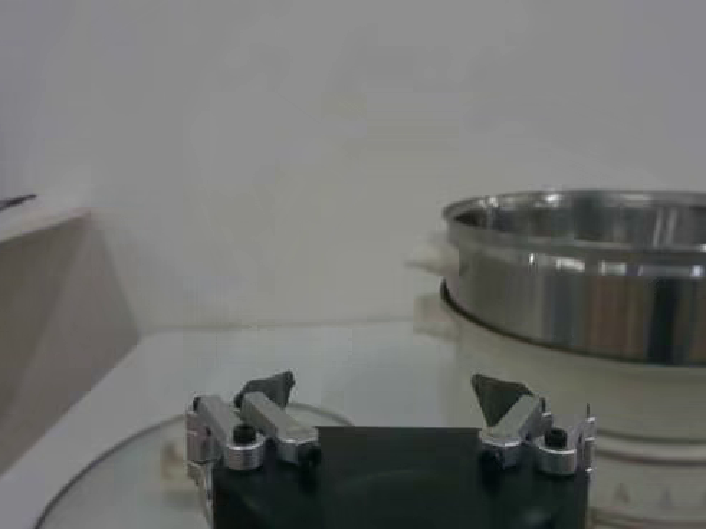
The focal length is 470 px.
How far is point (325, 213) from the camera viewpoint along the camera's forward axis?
0.72m

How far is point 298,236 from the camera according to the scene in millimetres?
732

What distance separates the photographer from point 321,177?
71.0 cm

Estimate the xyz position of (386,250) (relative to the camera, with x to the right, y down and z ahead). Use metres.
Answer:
(0.052, -0.021, 0.732)

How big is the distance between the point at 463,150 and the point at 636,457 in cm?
48.4

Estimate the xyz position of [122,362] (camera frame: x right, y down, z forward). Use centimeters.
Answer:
(-32.1, 13.7, 66.8)

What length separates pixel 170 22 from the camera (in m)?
0.67

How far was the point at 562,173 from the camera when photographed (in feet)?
2.27

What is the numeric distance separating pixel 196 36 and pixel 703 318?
0.68 meters

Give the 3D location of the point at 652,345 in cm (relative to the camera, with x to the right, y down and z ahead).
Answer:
(18.8, 5.1, 28.8)

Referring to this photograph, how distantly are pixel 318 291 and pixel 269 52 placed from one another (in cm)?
35.6

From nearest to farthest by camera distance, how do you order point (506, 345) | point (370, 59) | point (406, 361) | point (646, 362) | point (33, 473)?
point (646, 362)
point (506, 345)
point (33, 473)
point (406, 361)
point (370, 59)

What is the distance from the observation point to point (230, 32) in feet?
2.19

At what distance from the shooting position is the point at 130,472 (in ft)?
1.48

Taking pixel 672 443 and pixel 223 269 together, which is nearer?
pixel 672 443

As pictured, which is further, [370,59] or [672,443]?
[370,59]

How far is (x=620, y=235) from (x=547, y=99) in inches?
10.74

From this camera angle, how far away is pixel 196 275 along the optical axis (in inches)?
29.66

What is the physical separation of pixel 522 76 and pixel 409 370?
441 millimetres

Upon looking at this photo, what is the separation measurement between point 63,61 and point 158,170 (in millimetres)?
196

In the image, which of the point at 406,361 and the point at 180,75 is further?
the point at 180,75

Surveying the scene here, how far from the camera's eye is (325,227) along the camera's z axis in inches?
28.63

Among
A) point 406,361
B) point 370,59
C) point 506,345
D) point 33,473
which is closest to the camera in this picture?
point 506,345
